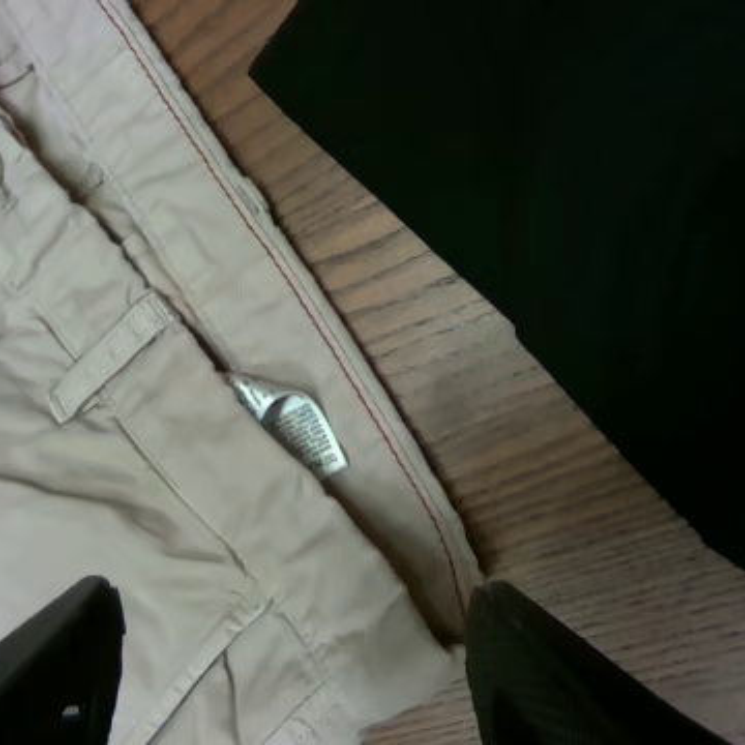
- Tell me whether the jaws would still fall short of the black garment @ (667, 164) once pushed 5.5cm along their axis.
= Yes.
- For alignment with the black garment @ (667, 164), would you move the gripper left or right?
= right
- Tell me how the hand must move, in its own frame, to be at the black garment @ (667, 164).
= 8.7cm to the right, then 5.0cm up, then 9.0cm forward.
